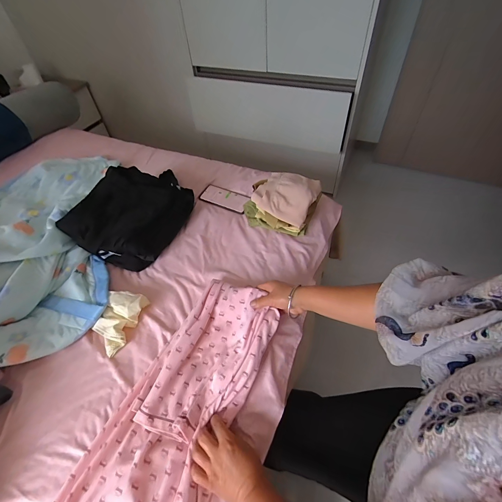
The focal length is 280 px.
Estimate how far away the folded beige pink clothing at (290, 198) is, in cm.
80.1
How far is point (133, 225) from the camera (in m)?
0.739
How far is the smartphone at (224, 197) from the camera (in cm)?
91.7
